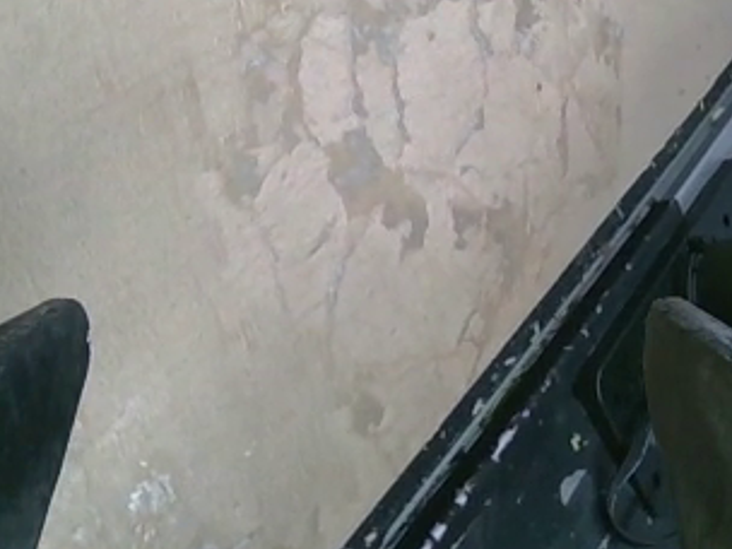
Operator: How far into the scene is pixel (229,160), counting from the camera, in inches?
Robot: 10.4 inches
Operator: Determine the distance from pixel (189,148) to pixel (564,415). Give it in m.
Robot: 0.179 metres
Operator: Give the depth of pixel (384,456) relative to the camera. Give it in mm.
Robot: 292 millimetres
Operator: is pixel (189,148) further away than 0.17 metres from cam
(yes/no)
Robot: yes
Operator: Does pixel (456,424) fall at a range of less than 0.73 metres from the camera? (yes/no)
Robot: yes
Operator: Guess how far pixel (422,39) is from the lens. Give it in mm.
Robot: 328 millimetres
